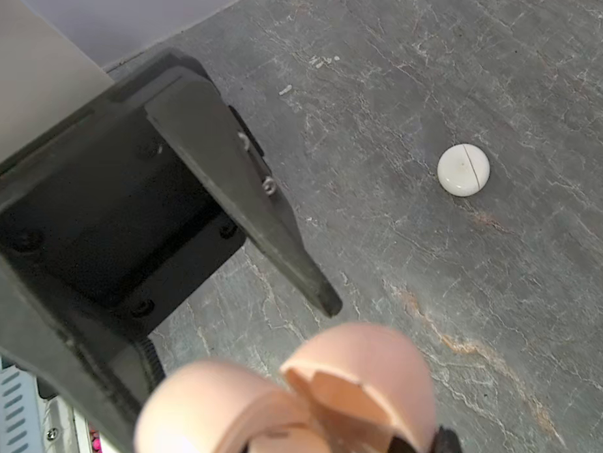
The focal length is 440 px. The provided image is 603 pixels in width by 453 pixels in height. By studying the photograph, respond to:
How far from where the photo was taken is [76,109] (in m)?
0.166

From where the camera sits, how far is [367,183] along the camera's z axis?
0.444 meters

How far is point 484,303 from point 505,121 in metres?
0.179

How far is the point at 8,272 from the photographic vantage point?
138 mm

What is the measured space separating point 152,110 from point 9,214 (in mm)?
46

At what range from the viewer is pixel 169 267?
183mm

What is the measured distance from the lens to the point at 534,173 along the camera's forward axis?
0.380 meters

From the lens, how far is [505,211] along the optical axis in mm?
379

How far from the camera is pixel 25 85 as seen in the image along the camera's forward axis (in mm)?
152

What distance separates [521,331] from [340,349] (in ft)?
1.063

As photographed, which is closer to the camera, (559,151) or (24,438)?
(559,151)

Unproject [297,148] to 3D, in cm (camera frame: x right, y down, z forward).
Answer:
(0.1, -8.0, 49.2)

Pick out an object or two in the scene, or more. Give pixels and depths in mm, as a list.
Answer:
- round white case (462, 170): 389 mm

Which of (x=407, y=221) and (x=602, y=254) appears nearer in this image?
(x=602, y=254)

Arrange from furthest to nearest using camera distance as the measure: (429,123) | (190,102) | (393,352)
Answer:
(429,123)
(190,102)
(393,352)

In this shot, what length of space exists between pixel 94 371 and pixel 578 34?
50.3 centimetres

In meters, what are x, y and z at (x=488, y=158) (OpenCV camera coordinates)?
(0.185, -0.063, 0.403)

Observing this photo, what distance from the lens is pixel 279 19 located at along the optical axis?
57.3 cm
